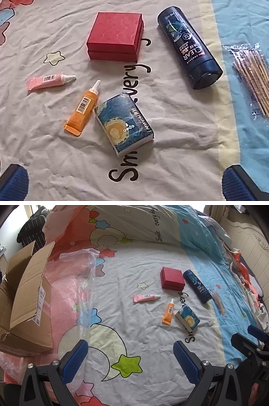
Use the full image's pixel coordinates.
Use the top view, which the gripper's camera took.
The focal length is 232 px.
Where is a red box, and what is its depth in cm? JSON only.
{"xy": [116, 36], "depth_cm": 30.6}
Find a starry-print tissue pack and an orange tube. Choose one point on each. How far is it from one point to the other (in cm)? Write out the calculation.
Starry-print tissue pack: pixel (124, 124), depth ≈ 25.6 cm
Orange tube: pixel (82, 109), depth ≈ 28.6 cm
Difference across the image ≈ 5.4 cm
Depth difference = 28.6 − 25.6 = 3.0 cm
Total distance = √(difference across the image² + depth difference²) = √(5.4² + 3.0²) = 6.2 cm
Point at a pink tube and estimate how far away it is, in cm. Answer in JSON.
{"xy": [50, 82], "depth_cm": 31.3}
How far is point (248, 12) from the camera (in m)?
0.35
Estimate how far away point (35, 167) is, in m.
0.27
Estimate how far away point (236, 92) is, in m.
0.28
